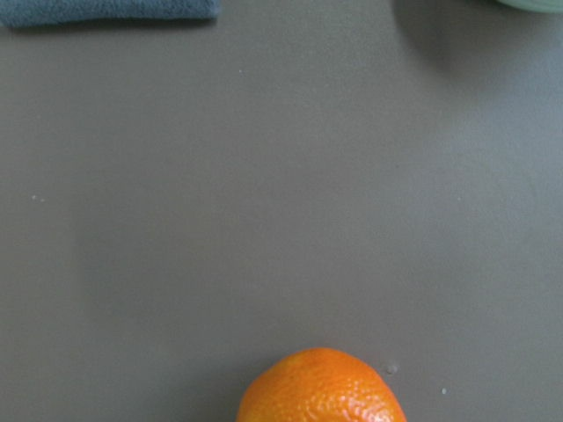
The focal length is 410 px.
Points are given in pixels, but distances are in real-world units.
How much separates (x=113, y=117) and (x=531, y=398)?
0.26 metres

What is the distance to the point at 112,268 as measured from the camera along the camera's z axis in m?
0.21

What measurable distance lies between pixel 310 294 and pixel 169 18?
165mm

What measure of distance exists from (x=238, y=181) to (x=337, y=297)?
7.9cm

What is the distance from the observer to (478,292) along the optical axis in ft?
0.68

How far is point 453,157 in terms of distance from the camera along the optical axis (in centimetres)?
21.3

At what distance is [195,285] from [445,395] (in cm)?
13.7

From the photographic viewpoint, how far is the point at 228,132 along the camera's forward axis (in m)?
0.22

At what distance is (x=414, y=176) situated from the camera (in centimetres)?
21.3

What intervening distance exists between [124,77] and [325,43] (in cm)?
11.1

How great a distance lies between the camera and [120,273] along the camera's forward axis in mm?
210

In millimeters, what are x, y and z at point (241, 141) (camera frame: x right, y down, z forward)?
(-22, -36, 216)

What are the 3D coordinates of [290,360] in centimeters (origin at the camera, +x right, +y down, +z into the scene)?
(0.4, 6.6, 17.7)

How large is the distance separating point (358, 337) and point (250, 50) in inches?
6.36

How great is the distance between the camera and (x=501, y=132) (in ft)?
0.70

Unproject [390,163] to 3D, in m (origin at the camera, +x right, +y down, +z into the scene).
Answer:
(0.056, -0.024, 0.214)

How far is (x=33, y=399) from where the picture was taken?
20.5cm

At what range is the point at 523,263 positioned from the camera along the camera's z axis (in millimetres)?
208
